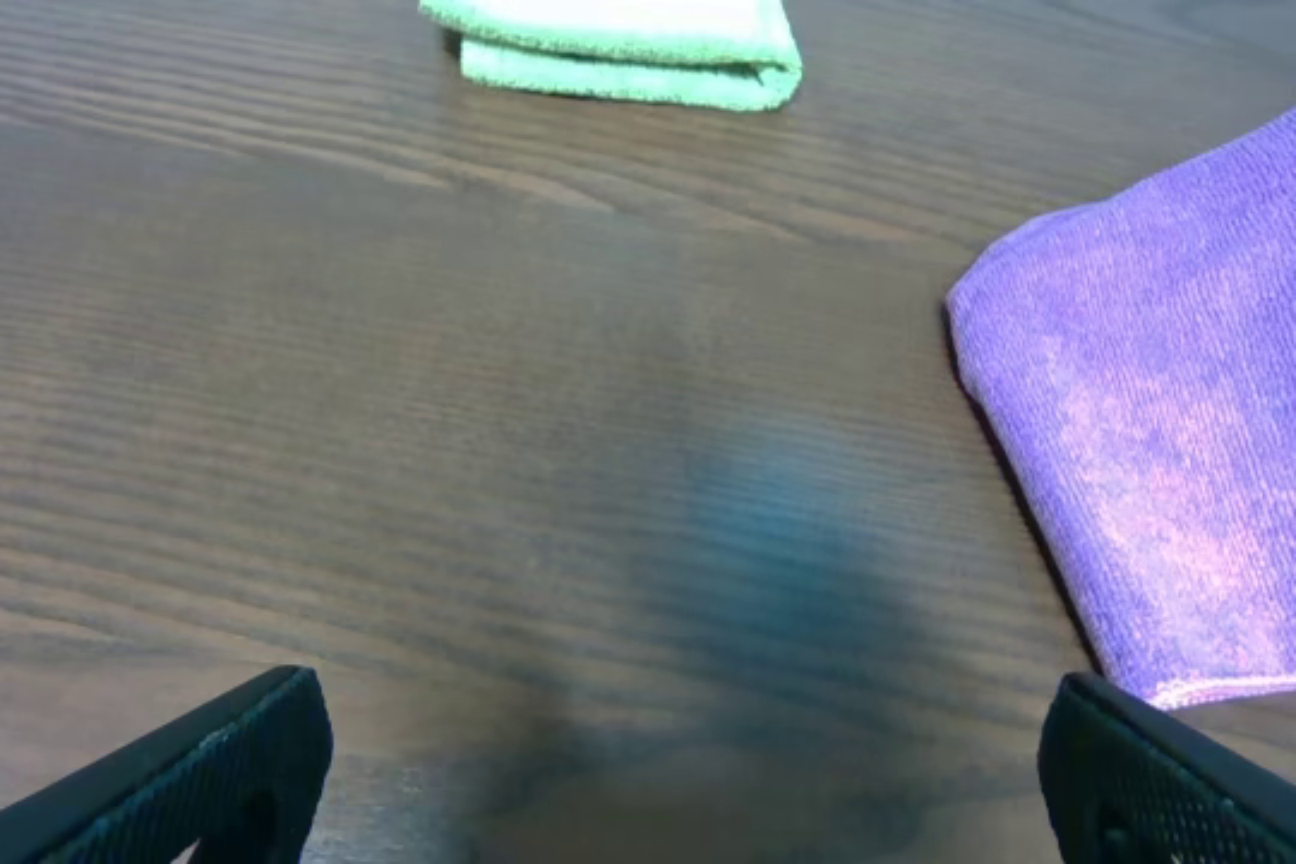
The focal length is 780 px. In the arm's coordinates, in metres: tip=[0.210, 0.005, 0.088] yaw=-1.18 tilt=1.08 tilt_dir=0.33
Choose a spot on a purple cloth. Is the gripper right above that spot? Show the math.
Purple cloth: pixel (1196, 322)
Spot straight below the gripper: (620, 834)
Offset right in the picture ≈ 0.176 m
Offset up in the picture ≈ 0.147 m
Picture right, in the arm's axes = (cos(yaw), sin(yaw)) = (cos(-1.18), sin(-1.18)) = (0.381, -0.925)
Picture up, in the arm's axes = (-sin(yaw), cos(yaw)) = (0.925, 0.381)
Move = offset right × picture right + offset up × picture up = 0.176 × (0.381, -0.925) + 0.147 × (0.925, 0.381) = (0.203, -0.107) m
New position = tip + move = (0.210, 0.005) + (0.203, -0.107) = (0.413, -0.102) m
Distance to move = √(0.203² + (-0.107)²) = 0.229 m
Lined up (within 0.02 m)? 0.229 ≥ 0.02, so no
